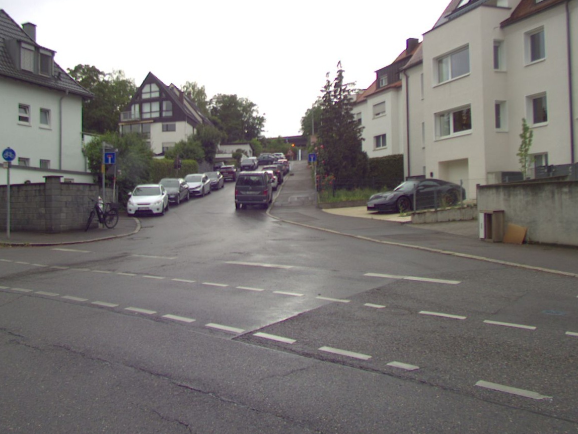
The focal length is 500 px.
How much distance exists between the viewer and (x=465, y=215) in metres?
19.1

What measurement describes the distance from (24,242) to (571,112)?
22.8 metres

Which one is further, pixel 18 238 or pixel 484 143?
pixel 484 143

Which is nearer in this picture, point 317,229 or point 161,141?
point 317,229

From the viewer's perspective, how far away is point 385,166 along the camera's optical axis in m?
35.1

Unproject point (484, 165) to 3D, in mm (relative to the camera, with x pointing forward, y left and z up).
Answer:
(26151, -9524, 2540)

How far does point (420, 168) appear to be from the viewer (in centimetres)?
3300

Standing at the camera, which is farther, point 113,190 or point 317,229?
point 113,190

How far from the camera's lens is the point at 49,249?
1337 cm

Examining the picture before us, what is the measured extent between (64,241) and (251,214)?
13269 mm

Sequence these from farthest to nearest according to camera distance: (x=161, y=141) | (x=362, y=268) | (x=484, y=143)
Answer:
(x=161, y=141) > (x=484, y=143) > (x=362, y=268)

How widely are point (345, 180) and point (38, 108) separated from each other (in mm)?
18523

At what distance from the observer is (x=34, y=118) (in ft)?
86.3

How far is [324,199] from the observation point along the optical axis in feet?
93.6

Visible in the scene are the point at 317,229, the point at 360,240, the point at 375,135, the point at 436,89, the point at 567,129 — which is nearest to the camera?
the point at 360,240

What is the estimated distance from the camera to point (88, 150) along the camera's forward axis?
26045 mm

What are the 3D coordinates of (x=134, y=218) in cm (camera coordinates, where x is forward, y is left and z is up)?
(2413, 762, -7)

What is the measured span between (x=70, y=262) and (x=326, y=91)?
24702 mm

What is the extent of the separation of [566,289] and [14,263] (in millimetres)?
10597

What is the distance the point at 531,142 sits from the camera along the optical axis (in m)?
23.0

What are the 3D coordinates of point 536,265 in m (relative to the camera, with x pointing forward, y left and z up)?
(9.49, -4.29, -0.81)

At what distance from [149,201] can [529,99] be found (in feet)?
62.3

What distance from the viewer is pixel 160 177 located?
3392cm
